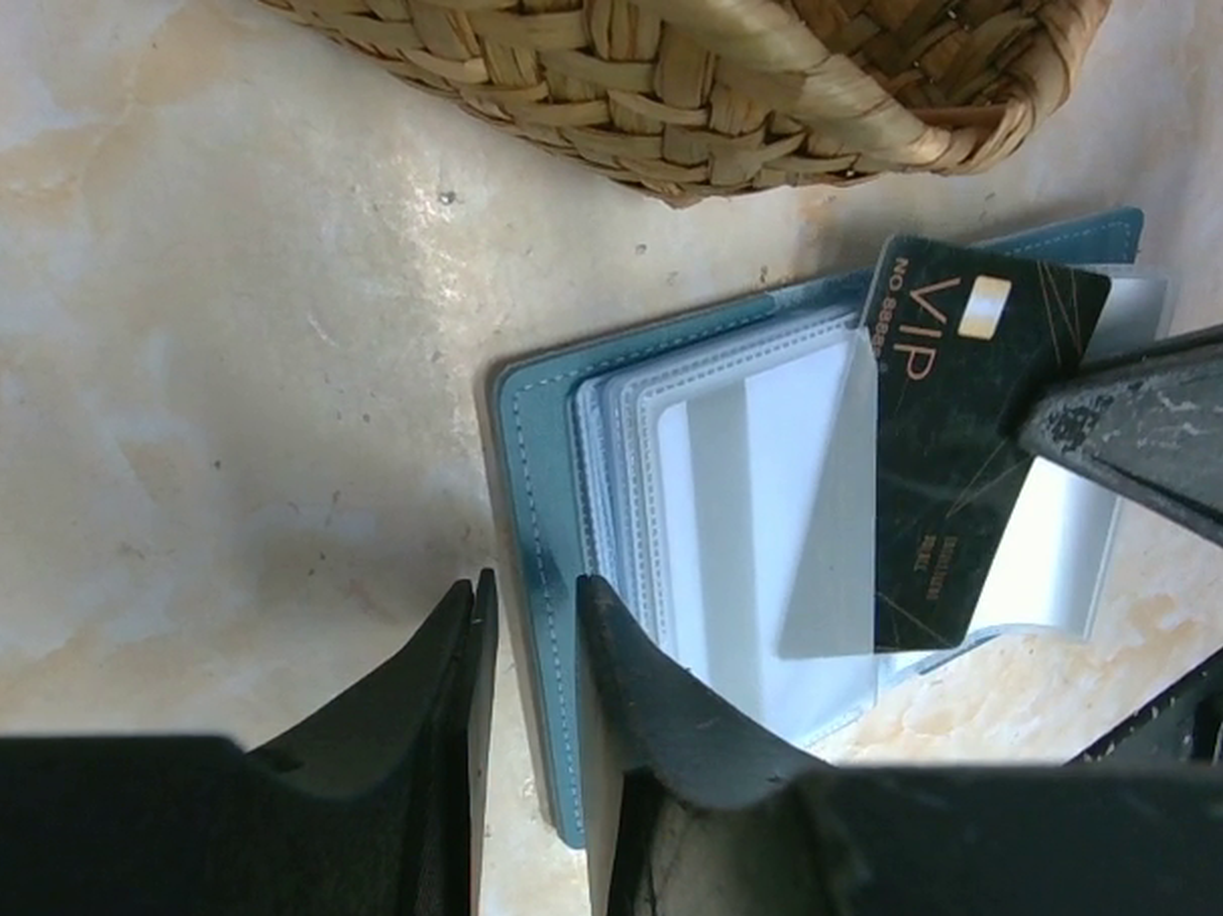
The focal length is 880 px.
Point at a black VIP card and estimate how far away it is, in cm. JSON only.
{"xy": [977, 317], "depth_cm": 16.5}
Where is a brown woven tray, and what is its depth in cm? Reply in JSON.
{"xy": [703, 95], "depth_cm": 8.7}
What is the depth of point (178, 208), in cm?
11.3
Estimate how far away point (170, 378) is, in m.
0.119
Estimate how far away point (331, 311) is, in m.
0.126
